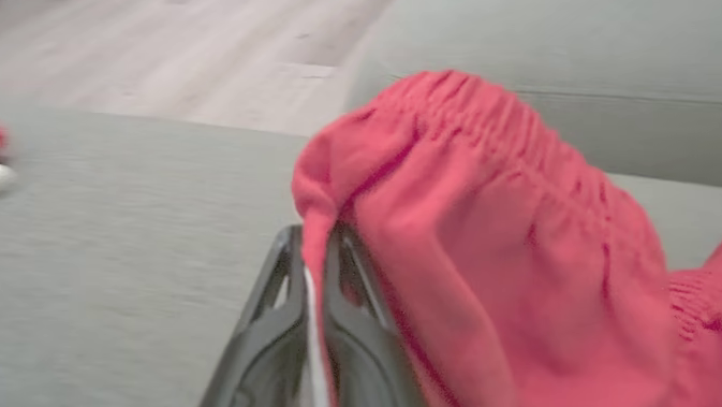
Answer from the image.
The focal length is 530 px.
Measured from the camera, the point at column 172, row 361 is 16.7 centimeters away.
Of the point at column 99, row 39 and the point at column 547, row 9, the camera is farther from the point at column 99, row 39.
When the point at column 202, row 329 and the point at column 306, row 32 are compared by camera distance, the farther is the point at column 306, row 32.
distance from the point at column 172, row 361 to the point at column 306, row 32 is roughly 124.4 centimeters
